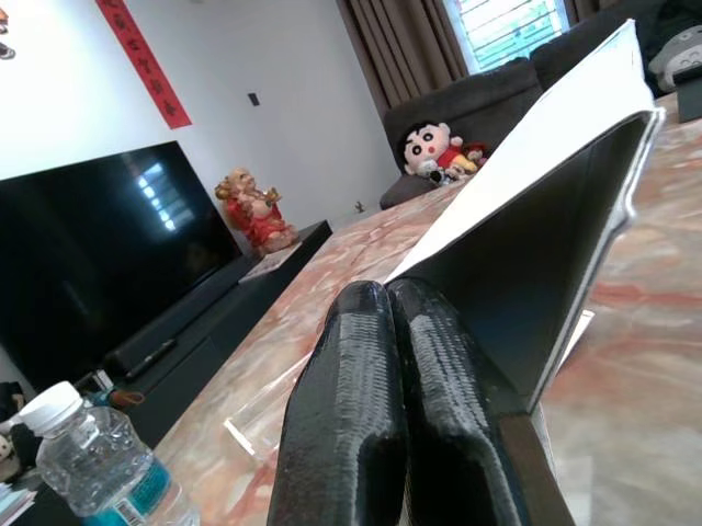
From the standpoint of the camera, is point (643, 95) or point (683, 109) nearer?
point (643, 95)

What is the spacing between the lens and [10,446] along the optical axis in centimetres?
86.9

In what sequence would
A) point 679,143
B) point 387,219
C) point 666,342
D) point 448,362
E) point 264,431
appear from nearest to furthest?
point 448,362, point 666,342, point 264,431, point 679,143, point 387,219

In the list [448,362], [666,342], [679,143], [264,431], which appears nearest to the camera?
[448,362]

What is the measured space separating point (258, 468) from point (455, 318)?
0.323 metres

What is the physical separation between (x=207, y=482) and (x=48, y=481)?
0.452ft

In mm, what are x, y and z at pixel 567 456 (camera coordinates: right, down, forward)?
(107, 97, 222)

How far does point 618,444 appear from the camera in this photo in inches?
8.49

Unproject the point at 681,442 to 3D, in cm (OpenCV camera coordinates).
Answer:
(14.9, 8.2, 20.2)

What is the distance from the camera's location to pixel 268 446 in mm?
364

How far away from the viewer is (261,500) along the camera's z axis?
30.5 centimetres

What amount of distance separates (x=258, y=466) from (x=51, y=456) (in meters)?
0.147

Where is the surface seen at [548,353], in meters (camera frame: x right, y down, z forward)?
(0.038, 0.018, 0.087)

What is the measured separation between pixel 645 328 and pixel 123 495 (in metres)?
0.333

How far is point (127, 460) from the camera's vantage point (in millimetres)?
266

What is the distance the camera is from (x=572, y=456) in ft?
0.724

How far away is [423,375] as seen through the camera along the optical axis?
62 millimetres

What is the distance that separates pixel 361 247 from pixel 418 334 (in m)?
0.695

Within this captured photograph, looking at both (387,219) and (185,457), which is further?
(387,219)

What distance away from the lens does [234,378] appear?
522 mm

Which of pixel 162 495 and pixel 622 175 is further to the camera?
pixel 162 495

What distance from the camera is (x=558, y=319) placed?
8.5 cm

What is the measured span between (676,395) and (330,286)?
475mm
